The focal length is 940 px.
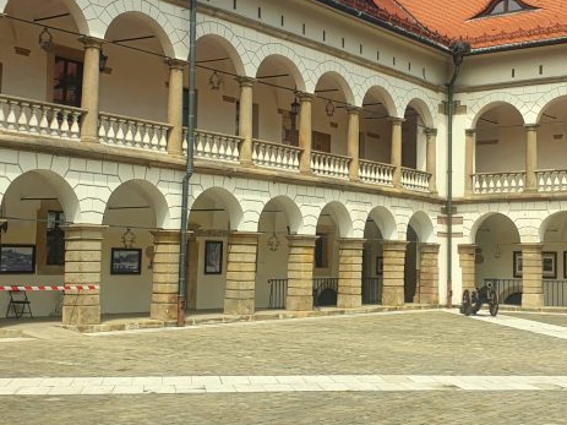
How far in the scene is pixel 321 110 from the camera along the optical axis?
96.8 ft

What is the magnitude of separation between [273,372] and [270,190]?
10995mm

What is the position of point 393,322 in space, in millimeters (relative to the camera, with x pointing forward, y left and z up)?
(22762, -2663, -2659)

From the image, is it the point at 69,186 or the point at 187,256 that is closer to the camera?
the point at 69,186

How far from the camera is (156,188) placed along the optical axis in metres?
20.5

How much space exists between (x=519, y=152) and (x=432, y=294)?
5926 mm

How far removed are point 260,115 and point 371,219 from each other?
18.2 ft

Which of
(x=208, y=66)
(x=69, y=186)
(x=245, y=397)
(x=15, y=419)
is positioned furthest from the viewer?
(x=208, y=66)

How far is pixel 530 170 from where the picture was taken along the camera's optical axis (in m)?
28.7

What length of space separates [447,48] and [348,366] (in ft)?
57.6

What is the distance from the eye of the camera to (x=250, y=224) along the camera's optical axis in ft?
74.5

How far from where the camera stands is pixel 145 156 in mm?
20239

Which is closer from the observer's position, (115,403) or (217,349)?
(115,403)

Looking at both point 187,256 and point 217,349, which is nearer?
point 217,349

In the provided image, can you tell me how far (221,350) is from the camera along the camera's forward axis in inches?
612

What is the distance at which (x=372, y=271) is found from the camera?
32554 millimetres

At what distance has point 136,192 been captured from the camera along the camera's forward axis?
23534mm

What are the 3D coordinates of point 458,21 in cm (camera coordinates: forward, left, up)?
(3150, -594, 648)

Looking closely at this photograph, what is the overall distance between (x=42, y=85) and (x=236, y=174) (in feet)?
15.7

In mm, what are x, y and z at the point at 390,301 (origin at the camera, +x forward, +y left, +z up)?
(27758, -3140, -2631)

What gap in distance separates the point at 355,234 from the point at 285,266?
9.97 feet

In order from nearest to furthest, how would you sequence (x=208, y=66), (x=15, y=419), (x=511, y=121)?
(x=15, y=419) < (x=208, y=66) < (x=511, y=121)

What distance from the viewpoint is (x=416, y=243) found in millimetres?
29774
